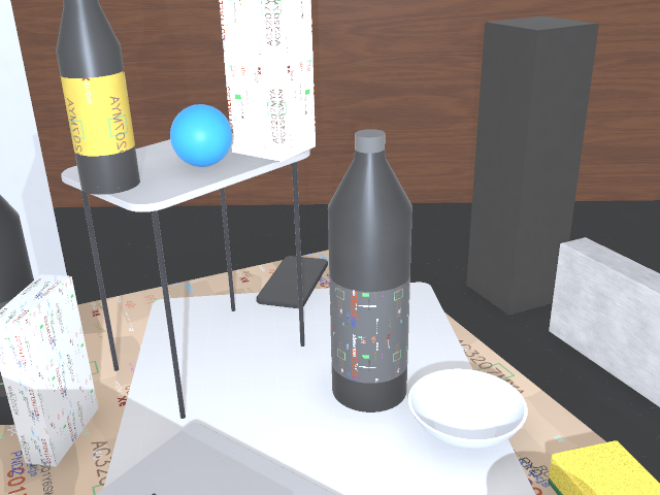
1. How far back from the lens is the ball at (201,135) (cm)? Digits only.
70.6
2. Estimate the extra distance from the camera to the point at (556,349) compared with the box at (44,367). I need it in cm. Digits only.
155.1
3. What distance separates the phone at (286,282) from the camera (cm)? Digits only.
105.5
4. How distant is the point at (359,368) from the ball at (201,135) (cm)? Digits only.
30.3
